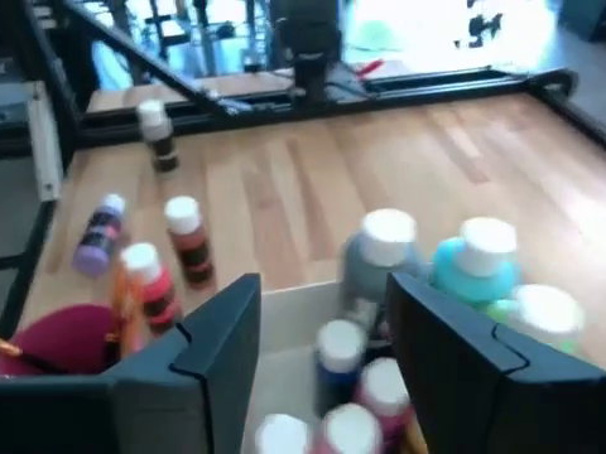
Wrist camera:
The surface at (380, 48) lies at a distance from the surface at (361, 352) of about 2936 millimeters.
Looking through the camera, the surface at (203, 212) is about 489 millimeters away.
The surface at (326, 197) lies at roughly 506 millimeters from the camera.
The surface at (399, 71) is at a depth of 736 millimeters.
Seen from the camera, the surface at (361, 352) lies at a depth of 254 millimeters.
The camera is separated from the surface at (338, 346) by 250 millimeters.
